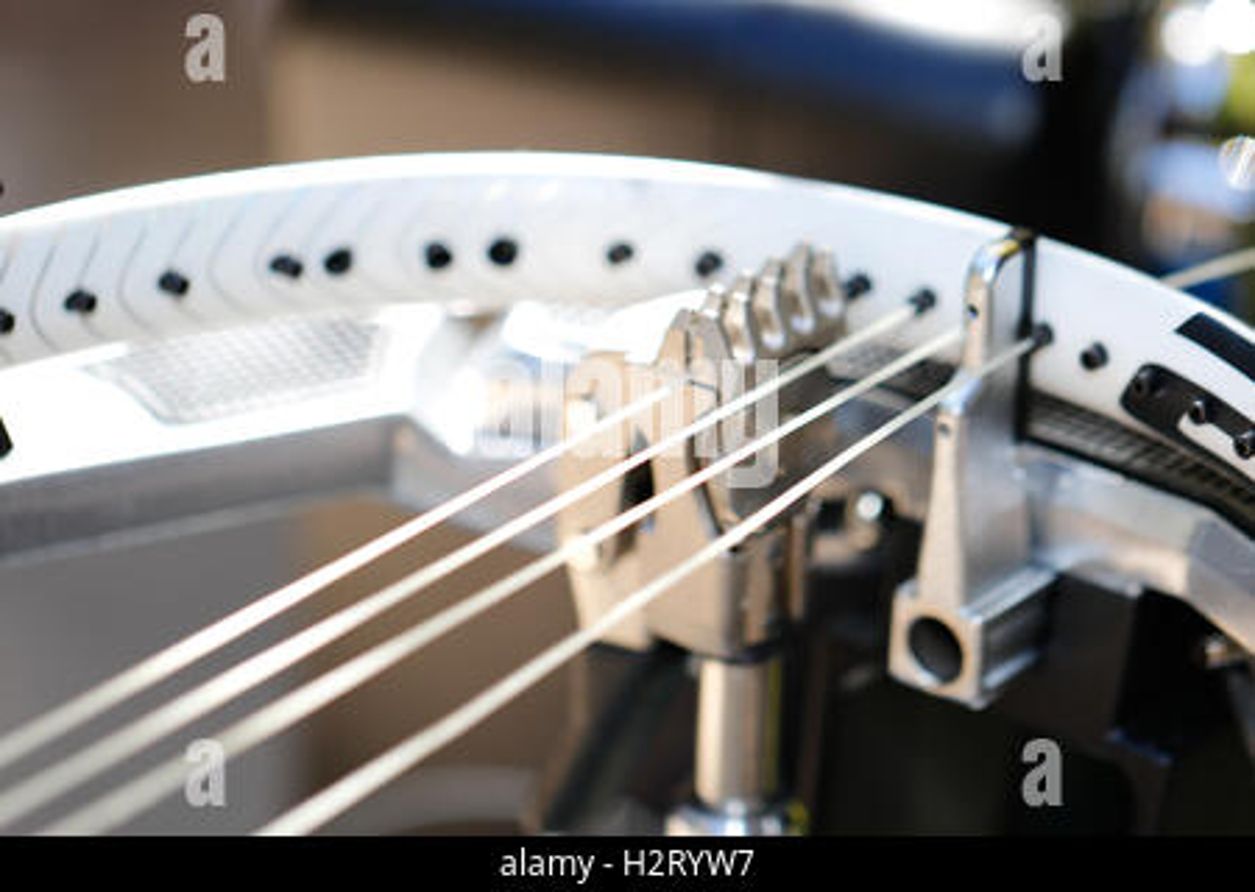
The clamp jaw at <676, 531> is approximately 3 centimetres in width.
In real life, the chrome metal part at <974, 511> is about 6 centimetres long.
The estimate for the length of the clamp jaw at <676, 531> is 7 centimetres.
